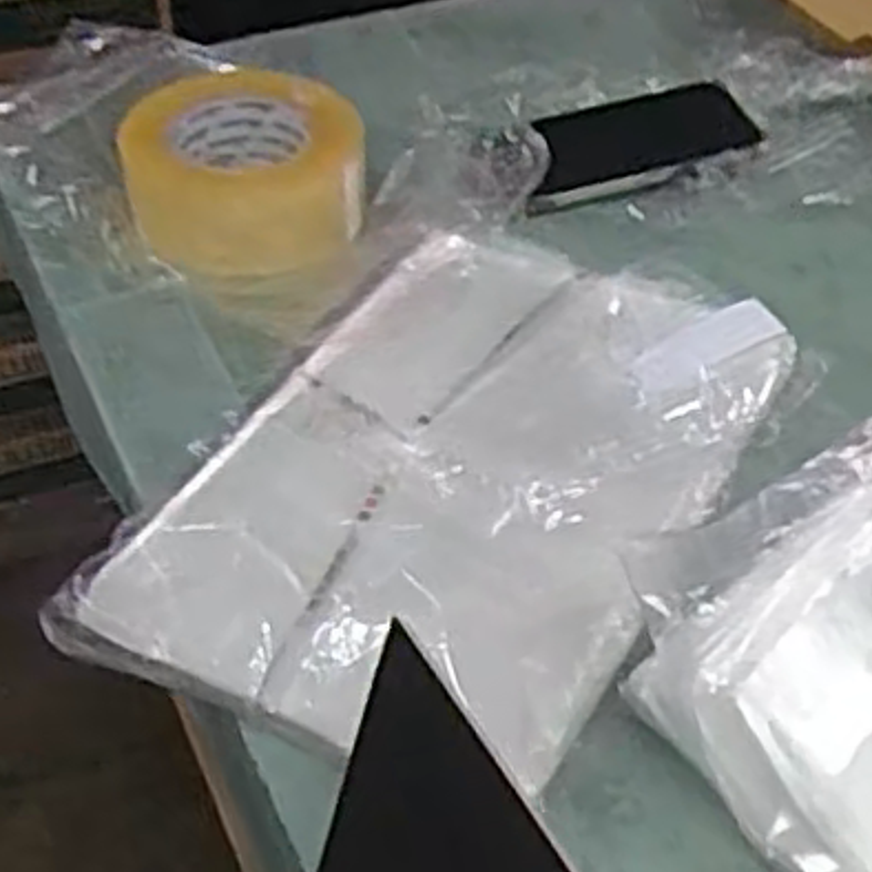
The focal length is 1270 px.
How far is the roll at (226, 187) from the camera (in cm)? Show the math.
Edge pixels: (117, 158), (366, 159)
Real size ≈ 14.4 cm
Size in pixels = √((366 - 117)² + (159 - 158)²) = 249 px
Distance from the camera = focal length · real size / size in pixels = 1270 · 14.4 / 249 = 73.4 cm
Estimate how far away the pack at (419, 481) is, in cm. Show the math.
Edge pixels: (49, 637), (794, 343)
Real size ≈ 38.2 cm
Size in pixels = √((794 - 49)² + (637 - 343)²) = 801 px
Distance from the camera = focal length · real size / size in pixels = 1270 · 38.2 / 801 = 60.6 cm
